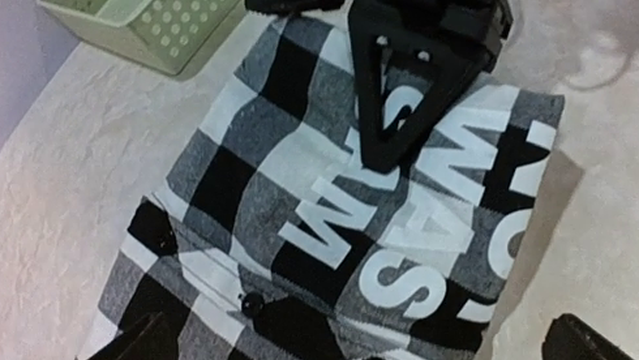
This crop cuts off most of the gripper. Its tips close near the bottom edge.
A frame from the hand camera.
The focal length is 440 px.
Query: Say how far the tool tip is from the black button at (252, 301). Give it in cm. Number only.
Result: 12.6
Query: Question for the scene: gripper goes 20 cm ahead in its facing direction — is the cloth at (327, 288) still beyond it? Answer yes or no.
Result: no
Query: Find the left/right offset of the cloth at (327, 288) relative to the tips of the gripper. Give it in cm.
Result: left: 1.4
